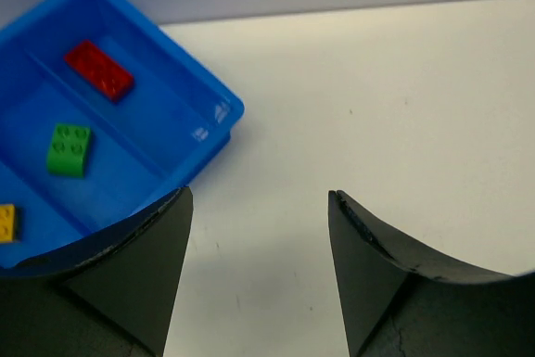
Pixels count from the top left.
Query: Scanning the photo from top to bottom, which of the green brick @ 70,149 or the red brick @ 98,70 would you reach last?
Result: the green brick
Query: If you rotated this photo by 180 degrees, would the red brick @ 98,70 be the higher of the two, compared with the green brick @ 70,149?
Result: no
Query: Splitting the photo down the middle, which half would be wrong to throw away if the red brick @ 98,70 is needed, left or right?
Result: left
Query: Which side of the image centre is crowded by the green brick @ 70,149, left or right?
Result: left
